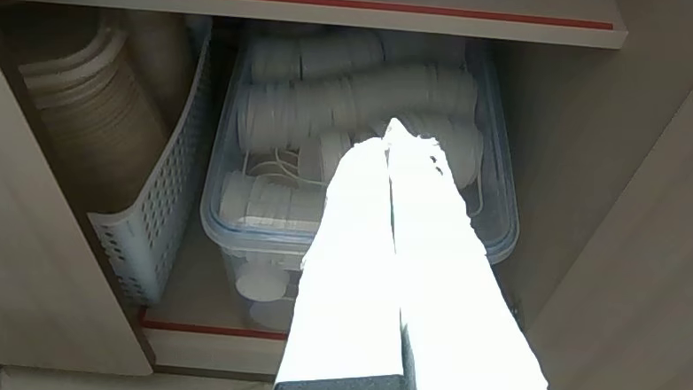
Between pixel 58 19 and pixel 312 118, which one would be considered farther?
pixel 312 118

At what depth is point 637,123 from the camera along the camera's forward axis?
0.384 m

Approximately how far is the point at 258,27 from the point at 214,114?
0.435 feet

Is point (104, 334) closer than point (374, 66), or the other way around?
point (104, 334)

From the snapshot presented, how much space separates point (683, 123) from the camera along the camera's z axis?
33.1cm

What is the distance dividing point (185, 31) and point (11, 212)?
33.7 cm

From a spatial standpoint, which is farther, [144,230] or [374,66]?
[374,66]

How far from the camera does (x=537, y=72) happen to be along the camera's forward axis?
22.59 inches

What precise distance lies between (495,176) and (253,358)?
0.348m

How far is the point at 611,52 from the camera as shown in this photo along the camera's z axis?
0.423 metres

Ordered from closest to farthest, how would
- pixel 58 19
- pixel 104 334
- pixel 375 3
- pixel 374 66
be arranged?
1. pixel 375 3
2. pixel 58 19
3. pixel 104 334
4. pixel 374 66

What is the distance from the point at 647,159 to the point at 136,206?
1.442 feet

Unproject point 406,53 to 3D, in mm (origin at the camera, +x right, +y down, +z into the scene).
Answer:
(75, -176, 705)

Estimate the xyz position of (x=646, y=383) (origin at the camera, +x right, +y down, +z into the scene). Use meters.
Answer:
(0.193, 0.121, 0.367)

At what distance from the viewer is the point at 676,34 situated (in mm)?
343

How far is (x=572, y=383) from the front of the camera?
18.41 inches

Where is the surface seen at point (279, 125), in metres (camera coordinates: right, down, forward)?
(-0.074, -0.077, 0.631)

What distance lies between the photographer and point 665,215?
0.348 metres

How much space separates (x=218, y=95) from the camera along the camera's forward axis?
2.504 ft

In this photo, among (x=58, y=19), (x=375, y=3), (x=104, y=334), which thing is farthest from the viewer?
(x=104, y=334)

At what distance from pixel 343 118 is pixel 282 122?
68mm

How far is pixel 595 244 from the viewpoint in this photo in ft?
1.416

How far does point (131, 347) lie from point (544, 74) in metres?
0.516
